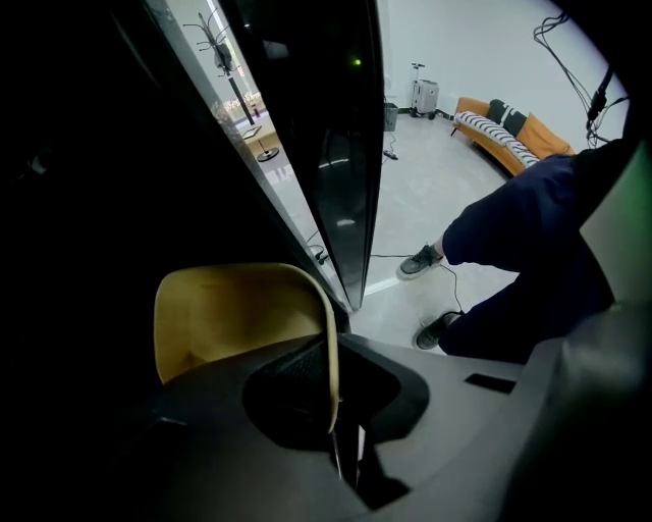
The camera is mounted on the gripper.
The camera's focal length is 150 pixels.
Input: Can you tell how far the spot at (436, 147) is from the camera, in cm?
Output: about 119.3cm
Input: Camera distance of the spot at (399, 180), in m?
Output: about 1.052m
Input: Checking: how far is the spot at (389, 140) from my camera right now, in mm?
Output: about 1308mm
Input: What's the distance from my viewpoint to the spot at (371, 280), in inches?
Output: about 31.8in
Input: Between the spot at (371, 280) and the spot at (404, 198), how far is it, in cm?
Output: about 65.2cm
